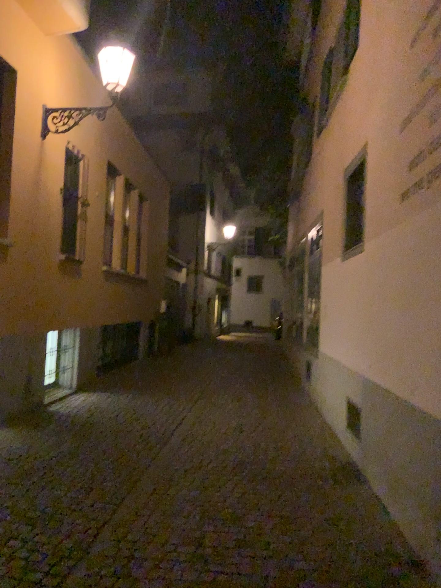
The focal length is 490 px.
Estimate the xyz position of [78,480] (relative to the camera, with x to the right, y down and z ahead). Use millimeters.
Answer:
(-1179, 1603, 4078)

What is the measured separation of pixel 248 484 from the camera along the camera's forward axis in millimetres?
4109

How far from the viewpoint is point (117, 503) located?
3703mm

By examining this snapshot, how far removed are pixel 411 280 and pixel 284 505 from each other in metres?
1.92

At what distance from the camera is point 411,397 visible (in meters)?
3.27

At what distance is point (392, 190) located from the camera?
12.8 ft

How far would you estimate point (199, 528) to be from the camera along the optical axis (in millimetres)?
3330

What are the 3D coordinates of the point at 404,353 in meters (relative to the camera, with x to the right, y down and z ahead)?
(1.31, 0.47, 3.48)

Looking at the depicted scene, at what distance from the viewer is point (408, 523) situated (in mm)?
3061

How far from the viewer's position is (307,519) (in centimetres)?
349

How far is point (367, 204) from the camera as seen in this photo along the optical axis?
476cm

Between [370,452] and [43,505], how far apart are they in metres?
2.67

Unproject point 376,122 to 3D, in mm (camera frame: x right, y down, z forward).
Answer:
(1467, -1549, 4574)

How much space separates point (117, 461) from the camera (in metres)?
4.56
